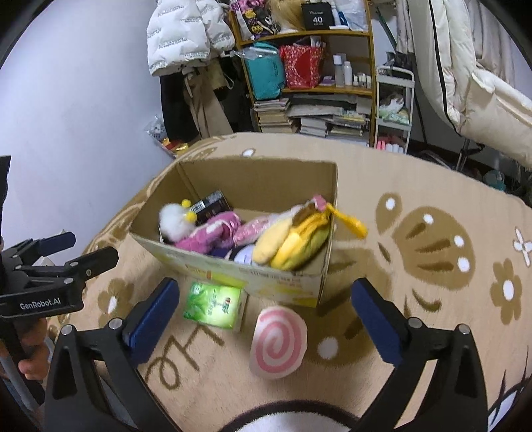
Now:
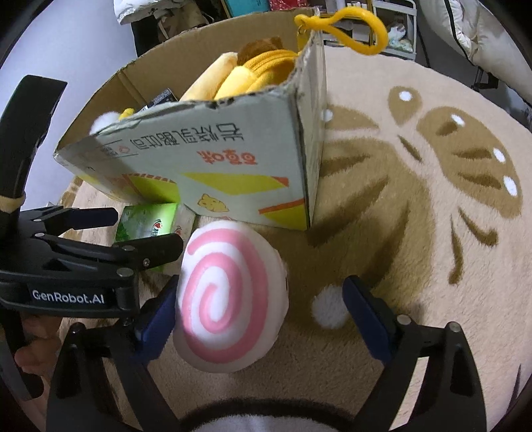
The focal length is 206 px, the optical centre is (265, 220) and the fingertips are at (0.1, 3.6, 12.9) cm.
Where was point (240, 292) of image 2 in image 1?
[288, 340]
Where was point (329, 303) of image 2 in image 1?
[326, 346]
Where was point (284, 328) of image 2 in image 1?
[303, 358]
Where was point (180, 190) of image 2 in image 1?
[248, 284]
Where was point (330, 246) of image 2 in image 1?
[328, 316]
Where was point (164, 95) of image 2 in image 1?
[217, 197]
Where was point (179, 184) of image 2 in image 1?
[250, 283]
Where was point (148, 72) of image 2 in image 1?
[203, 172]
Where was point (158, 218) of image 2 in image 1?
[227, 296]
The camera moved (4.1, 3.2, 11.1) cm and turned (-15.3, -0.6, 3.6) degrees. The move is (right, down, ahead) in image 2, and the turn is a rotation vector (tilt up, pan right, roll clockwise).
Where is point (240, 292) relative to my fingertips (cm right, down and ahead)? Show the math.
Match in image 1: (288, 340)
Lens distortion: too large to triangulate
Estimated depth ≈ 8.8 cm
Right of the camera = (x − centre x) × depth ÷ focal length = (240 − 265) × 8.8 ÷ 206 = -1.1 cm
Down from the camera = (y − centre y) × depth ÷ focal length = (292 − 220) × 8.8 ÷ 206 = 3.1 cm
Offset = (right, down, depth) − fingertips = (-1.1, 3.1, 8.8) − (0.1, 3.6, 12.9) = (-1.2, -0.5, -4.1) cm
Would closing now pinch that exact spot? maybe
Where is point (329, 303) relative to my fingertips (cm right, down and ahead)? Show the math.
Match in image 1: (326, 346)
Lens distortion: too large to triangulate
Estimated depth ≈ 11.9 cm
Right of the camera ≈ 4.1 cm
Down from the camera ≈ 5.3 cm
Offset = (right, down, depth) − fingertips = (4.1, 5.3, 11.9) − (0.1, 3.6, 12.9) = (4.0, 1.7, -1.0) cm
Would closing now pinch that exact spot? maybe
